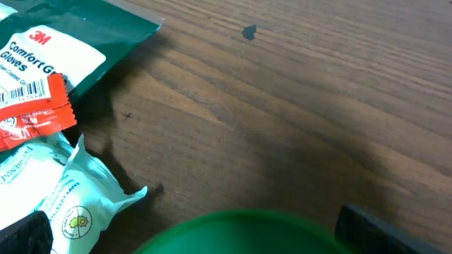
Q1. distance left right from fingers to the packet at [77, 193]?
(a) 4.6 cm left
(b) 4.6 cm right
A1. (a)

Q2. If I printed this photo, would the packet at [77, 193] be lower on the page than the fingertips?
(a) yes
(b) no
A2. (b)

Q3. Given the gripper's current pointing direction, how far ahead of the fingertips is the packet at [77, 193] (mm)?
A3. 24 mm.

